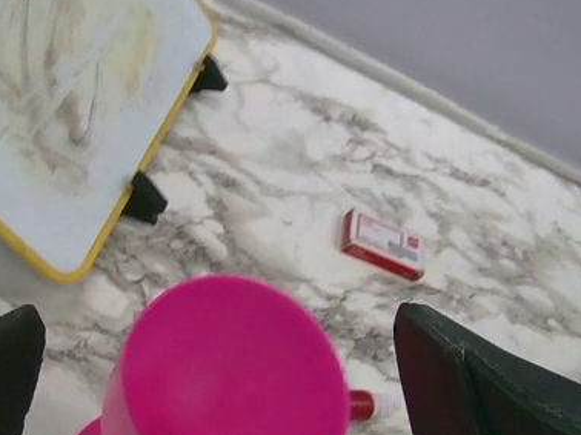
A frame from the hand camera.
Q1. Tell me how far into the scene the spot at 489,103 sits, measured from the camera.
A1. 27.5in.

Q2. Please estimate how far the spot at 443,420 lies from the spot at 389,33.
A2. 23.2in.

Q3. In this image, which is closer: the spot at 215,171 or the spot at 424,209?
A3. The spot at 215,171.

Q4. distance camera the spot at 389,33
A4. 25.6in.

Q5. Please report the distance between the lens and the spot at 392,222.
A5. 21.1in.

